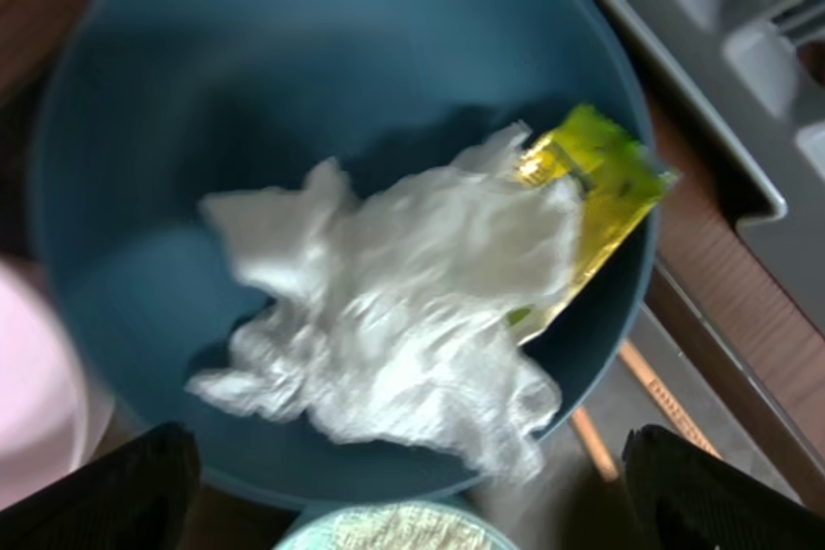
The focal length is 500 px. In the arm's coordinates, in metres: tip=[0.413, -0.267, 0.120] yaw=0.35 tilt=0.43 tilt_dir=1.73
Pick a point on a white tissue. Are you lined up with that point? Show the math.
White tissue: pixel (379, 350)
Going straight down, the gripper lands at: (390, 371)
Error right in the picture ≈ -0.003 m
Error up in the picture ≈ 0.006 m
Picture right, in the arm's axes = (cos(yaw), sin(yaw)) = (cos(0.35), sin(0.35)) = (0.939, 0.343)
Picture up, in the arm's axes = (-sin(yaw), cos(yaw)) = (-0.343, 0.939)
Move = error right × picture right + error up × picture up = -0.003 × (0.939, 0.343) + 0.006 × (-0.343, 0.939) = (-0.005, 0.005) m
Goal = tip + move = (0.413, -0.267) + (-0.005, 0.005) = (0.408, -0.262) m
Distance to move = √((-0.005)² + 0.005²) = 0.007 m
Lined up (within 0.02 m)? 0.007 < 0.02, so yes
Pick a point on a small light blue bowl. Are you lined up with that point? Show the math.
Small light blue bowl: pixel (213, 92)
Going straight down, the gripper lands at: (390, 371)
Error right in the picture ≈ -0.068 m
Error up in the picture ≈ 0.102 m
Picture right, in the arm's axes = (cos(yaw), sin(yaw)) = (cos(0.35), sin(0.35)) = (0.939, 0.343)
Picture up, in the arm's axes = (-sin(yaw), cos(yaw)) = (-0.343, 0.939)
Move = error right × picture right + error up × picture up = -0.068 × (0.939, 0.343) + 0.102 × (-0.343, 0.939) = (-0.099, 0.072) m
Goal = tip + move = (0.413, -0.267) + (-0.099, 0.072) = (0.314, -0.195) m
Distance to move = √((-0.099)² + 0.072²) = 0.122 m
Lined up (within 0.02 m)? 0.122 ≥ 0.02, so no
